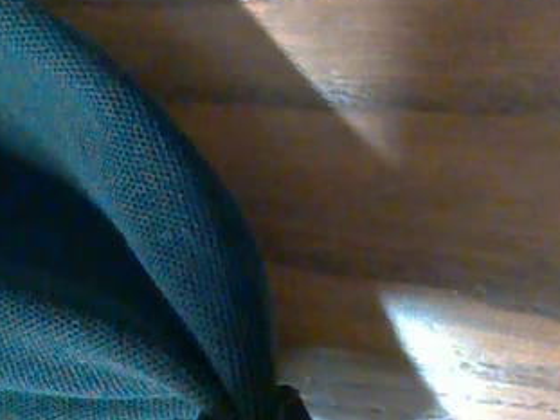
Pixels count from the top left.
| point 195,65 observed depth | 102 mm. |
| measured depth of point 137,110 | 92 mm. |
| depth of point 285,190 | 105 mm. |
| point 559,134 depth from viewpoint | 92 mm. |
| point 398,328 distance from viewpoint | 108 mm. |
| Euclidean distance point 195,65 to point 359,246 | 43 mm. |
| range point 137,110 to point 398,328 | 60 mm. |
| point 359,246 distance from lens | 105 mm. |
